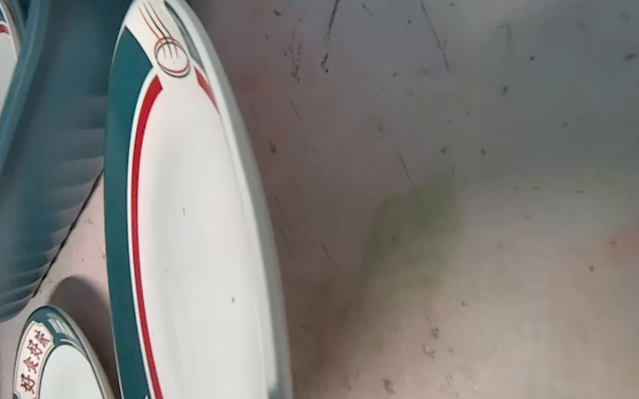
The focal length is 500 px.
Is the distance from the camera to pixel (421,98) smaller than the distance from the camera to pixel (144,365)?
yep

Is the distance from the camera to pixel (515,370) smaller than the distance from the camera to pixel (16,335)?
yep

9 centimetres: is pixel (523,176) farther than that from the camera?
yep

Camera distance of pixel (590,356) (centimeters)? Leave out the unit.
13.2

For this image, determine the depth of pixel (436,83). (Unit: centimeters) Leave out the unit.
15.0

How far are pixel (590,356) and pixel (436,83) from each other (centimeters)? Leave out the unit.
7.5

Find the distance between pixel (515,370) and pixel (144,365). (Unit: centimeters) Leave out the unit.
15.2

